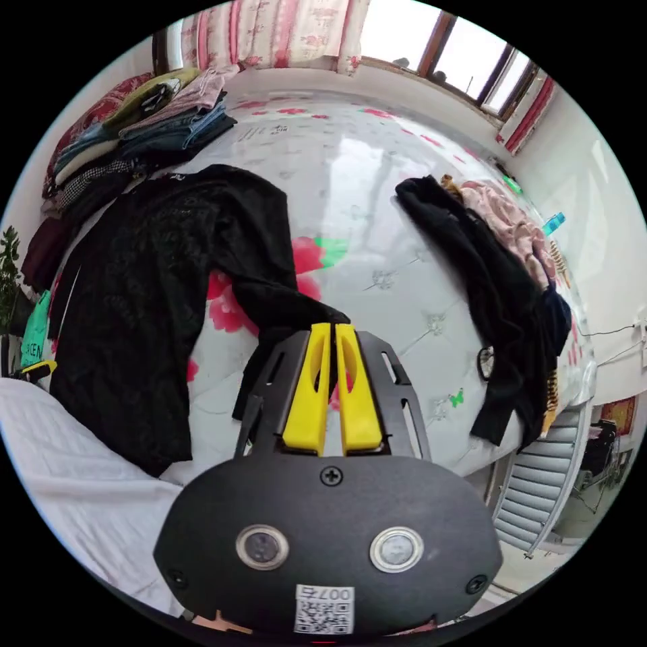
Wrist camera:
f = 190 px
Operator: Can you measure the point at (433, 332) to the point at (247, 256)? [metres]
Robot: 0.372 metres
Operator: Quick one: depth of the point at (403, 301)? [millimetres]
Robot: 332 millimetres
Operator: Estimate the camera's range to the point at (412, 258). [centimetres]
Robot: 36.5 centimetres
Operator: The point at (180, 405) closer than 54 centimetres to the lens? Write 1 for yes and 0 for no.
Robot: 1
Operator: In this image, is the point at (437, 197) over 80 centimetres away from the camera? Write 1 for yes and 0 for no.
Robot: 0
